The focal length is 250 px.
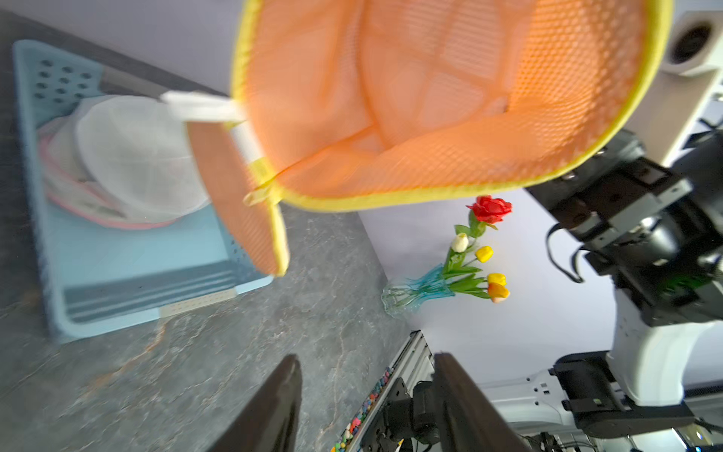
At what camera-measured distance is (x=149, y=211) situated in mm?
326

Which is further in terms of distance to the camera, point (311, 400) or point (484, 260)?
point (484, 260)

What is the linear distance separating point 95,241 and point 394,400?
563mm

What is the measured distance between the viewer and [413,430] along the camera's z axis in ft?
1.51

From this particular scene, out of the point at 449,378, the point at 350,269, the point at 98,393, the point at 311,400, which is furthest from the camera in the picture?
the point at 350,269

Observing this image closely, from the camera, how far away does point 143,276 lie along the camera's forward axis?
31.7 centimetres

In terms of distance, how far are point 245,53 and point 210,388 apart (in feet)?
1.20

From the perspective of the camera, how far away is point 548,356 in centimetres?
68.5

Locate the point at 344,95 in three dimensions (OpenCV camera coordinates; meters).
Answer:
(-0.016, -0.094, 0.200)

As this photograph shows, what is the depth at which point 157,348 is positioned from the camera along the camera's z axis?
0.30m

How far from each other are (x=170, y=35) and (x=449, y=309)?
0.89 metres

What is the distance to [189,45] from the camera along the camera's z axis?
47.3 cm

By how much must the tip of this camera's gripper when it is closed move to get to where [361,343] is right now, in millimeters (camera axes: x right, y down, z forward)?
(-7, 210, 493)

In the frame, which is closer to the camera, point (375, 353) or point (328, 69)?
point (328, 69)

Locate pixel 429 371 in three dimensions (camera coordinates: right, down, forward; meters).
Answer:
(0.198, 0.421, 0.771)

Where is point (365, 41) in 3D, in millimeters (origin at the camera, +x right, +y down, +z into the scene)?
(0, -128, 192)

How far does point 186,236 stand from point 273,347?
0.691 ft

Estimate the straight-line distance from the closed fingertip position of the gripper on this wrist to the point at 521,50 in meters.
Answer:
0.17

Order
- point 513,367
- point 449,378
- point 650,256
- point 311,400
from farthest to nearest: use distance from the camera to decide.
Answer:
point 513,367, point 311,400, point 650,256, point 449,378

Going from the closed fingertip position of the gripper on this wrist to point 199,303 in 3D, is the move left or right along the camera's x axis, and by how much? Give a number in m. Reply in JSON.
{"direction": "left", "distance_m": 0.182}

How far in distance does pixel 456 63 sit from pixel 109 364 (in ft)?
1.37

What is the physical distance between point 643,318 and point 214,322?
1.651ft

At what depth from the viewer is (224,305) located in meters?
0.38

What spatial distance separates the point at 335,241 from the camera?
26.87 inches

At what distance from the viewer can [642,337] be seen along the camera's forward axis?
264 millimetres

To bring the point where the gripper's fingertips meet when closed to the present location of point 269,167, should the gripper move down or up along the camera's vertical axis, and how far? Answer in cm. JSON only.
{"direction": "up", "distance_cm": 8.4}

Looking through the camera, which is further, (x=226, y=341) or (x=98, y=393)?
(x=226, y=341)
